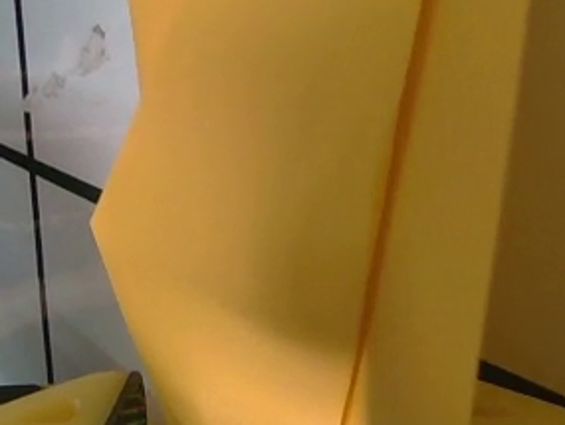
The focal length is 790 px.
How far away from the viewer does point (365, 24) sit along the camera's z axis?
0.092 meters

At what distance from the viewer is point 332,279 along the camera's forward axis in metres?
0.108

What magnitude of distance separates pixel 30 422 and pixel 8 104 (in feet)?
0.419

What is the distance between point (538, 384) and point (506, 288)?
0.035 feet

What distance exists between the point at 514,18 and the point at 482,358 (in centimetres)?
4.0

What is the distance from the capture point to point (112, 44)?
14.3cm

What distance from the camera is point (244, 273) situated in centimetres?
12.2

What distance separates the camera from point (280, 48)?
10.1 centimetres

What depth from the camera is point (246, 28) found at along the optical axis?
10.3 centimetres

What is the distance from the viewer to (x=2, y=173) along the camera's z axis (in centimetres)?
20.0

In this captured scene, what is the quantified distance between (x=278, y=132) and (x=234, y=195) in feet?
0.048

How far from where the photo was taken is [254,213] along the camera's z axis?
0.116m

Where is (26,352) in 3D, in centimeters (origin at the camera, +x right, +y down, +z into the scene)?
(-6.9, 3.7, 21.3)

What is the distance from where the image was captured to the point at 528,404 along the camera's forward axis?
0.081 meters

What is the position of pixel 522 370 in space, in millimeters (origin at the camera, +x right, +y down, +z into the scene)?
(26, 17, 90)

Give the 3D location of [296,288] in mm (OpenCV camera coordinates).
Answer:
(2, 11, 114)

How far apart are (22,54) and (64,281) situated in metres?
0.053
